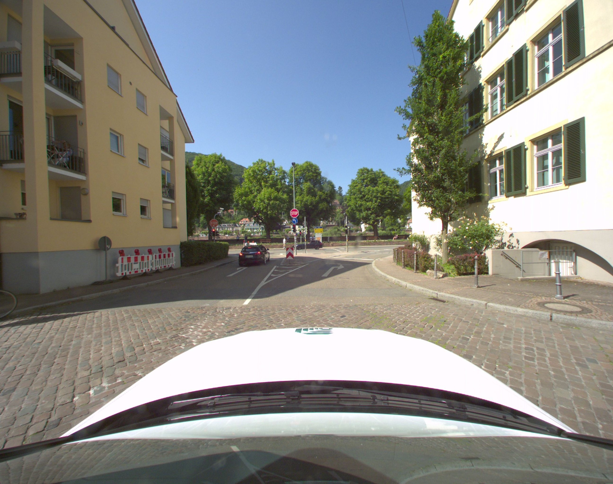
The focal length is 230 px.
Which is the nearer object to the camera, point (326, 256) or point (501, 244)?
point (501, 244)

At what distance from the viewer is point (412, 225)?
57.6 feet

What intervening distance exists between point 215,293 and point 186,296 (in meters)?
0.81

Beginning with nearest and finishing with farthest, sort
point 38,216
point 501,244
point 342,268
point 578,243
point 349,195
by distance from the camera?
point 578,243 → point 38,216 → point 501,244 → point 342,268 → point 349,195

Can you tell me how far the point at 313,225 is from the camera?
4814cm

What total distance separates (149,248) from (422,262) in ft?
44.9

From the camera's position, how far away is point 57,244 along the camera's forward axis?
790cm

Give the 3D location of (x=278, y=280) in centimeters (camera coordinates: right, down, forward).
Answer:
(-132, 161, 935)

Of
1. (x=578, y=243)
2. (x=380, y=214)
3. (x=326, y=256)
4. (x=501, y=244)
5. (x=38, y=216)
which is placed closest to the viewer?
(x=578, y=243)

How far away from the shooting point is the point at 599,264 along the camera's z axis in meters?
6.79

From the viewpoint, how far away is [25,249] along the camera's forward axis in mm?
7398

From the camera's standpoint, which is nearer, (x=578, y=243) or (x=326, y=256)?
(x=578, y=243)

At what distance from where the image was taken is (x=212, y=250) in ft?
63.7

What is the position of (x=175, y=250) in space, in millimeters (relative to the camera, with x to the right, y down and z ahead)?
(-8709, 610, 14726)

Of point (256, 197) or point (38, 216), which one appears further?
point (256, 197)

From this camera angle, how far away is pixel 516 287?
20.8 ft

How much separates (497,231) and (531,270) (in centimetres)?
174

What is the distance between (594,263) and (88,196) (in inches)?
694

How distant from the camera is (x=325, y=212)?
4204 centimetres

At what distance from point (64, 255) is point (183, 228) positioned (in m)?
10.1

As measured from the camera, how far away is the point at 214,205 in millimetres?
40129

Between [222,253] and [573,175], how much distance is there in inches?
902

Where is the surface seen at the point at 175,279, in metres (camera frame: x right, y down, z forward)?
(-6.40, 1.82, 10.84)
